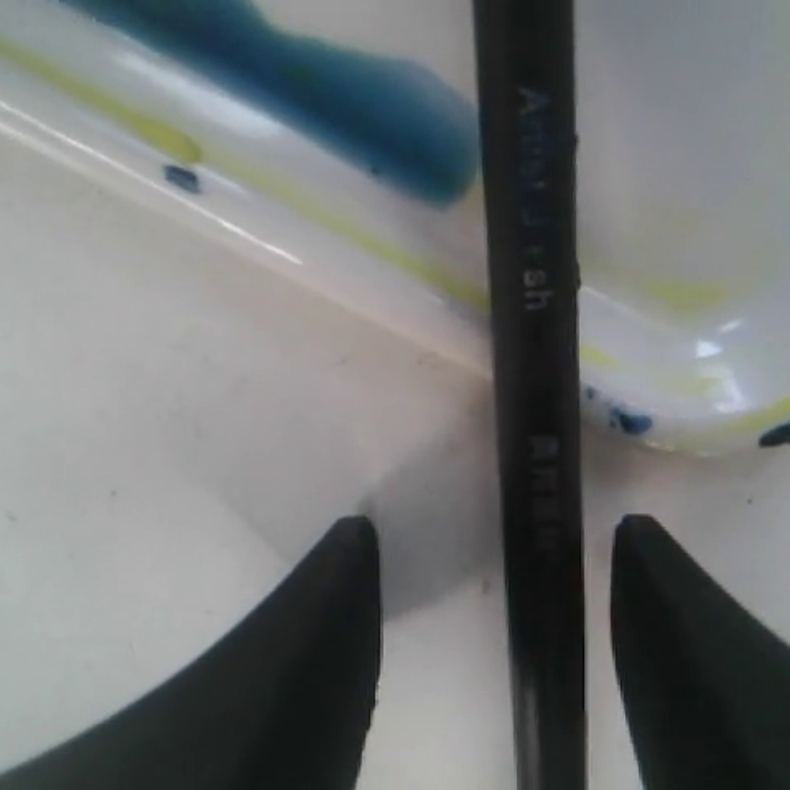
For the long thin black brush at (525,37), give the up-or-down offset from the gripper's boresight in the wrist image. 7.3 cm up.
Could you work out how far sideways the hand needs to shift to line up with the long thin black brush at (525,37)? 0.3 cm to the right.
